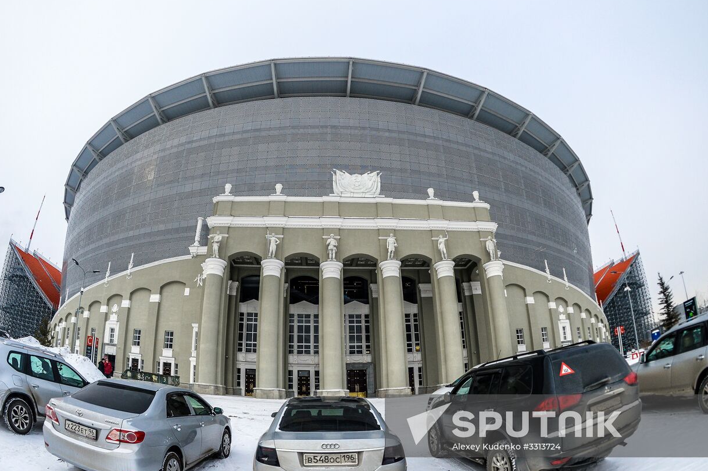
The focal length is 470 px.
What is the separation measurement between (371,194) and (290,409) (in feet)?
95.2

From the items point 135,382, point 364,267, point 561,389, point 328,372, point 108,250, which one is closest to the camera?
point 561,389

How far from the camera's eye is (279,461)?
5.95 m

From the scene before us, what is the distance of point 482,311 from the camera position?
35.6 metres

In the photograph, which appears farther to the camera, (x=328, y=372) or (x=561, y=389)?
(x=328, y=372)

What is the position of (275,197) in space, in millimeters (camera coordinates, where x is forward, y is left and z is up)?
(31504, 5176, 2538)

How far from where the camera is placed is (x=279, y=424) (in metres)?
6.62

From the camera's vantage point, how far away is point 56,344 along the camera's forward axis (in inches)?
1994

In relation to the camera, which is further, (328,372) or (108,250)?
(108,250)

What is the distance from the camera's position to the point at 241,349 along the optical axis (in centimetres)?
3533

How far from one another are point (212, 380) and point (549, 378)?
963 inches

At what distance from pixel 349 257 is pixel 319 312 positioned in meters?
4.15

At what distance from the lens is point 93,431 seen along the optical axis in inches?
256

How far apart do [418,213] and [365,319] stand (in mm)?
10751

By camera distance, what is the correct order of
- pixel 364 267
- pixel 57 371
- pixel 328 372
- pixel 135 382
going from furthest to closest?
pixel 364 267 → pixel 328 372 → pixel 57 371 → pixel 135 382

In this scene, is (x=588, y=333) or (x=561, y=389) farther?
(x=588, y=333)

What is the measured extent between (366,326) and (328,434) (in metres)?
32.9

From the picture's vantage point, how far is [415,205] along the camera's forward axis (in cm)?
3287

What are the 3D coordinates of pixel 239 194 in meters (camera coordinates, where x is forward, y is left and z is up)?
(40.82, 9.80, 3.54)

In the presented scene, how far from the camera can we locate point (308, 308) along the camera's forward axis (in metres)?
37.3

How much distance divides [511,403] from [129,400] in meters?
5.60

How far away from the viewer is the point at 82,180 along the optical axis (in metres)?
61.1

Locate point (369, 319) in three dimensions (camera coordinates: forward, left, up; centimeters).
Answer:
(3758, -123, -670)
